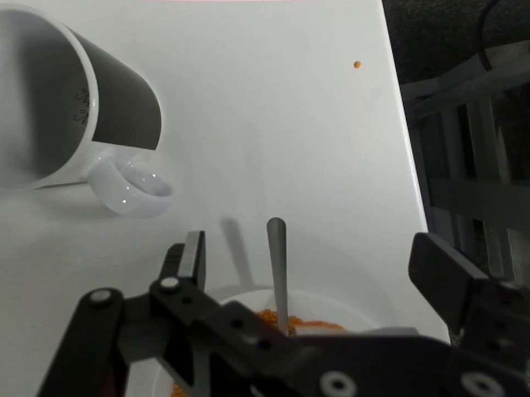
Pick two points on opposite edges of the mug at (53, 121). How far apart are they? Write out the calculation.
Real size ≈ 7.4 cm
Opposite edges: (40, 186), (73, 31)
Size in the image = √((73 − 40)² + (186 − 31)²) = 158 px
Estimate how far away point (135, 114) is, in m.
0.23
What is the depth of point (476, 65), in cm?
80.0
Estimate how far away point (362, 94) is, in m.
0.27
